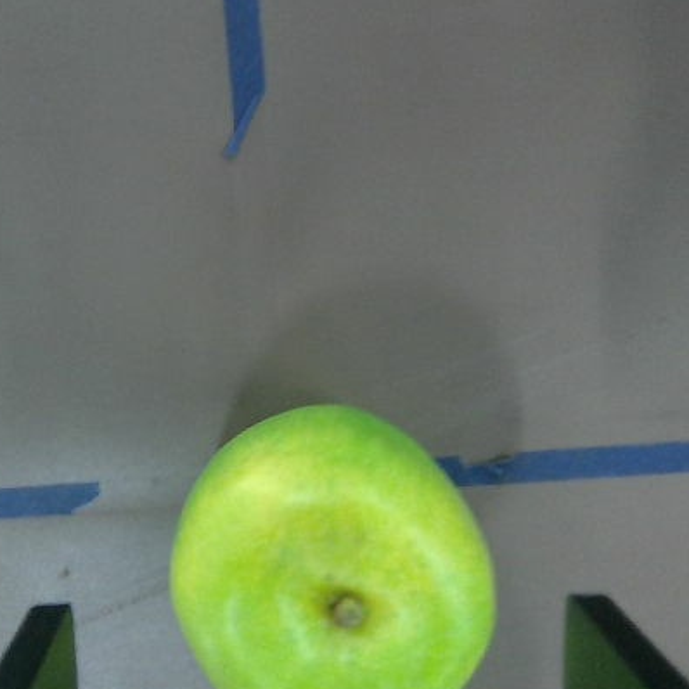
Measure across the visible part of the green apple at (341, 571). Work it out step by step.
True span ≈ 7.6 cm
Endpoints: (191, 647), (468, 508)
Span in the image = √((468 - 191)² + (647 - 508)²) = 310 px
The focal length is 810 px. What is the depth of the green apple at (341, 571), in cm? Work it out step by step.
Depth = focal length × true span / span in the image = 810 × 7.6 / 310 = 19.9 cm
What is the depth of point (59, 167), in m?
0.220
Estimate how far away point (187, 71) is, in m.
0.215
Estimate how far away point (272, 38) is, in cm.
21.3
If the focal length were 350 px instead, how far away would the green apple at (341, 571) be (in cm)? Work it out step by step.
Depth = focal length × true span / span in the image = 350 × 7.6 / 310 = 8.6 cm
